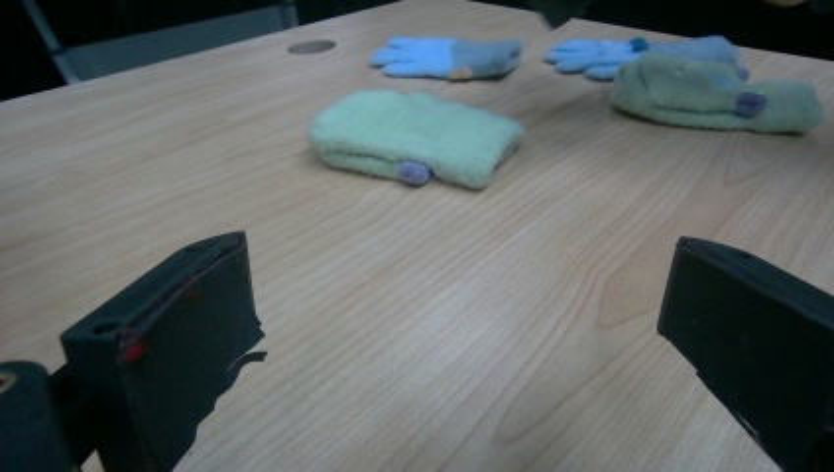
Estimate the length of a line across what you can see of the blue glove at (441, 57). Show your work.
True size ≈ 12.8 cm
Edges: (372, 56), (518, 60)
Apparent size = √((518 - 372)² + (60 - 56)²) = 146 px
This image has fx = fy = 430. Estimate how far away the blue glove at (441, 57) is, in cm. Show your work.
Depth = focal length · true size / apparent size = 430 · 12.8 / 146 = 37.7 cm
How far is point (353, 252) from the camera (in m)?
0.191
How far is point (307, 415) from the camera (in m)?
0.133
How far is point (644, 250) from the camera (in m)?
0.184
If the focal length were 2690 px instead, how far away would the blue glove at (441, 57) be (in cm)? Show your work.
Depth = focal length · true size / apparent size = 2690 · 12.8 / 146 = 235.8 cm
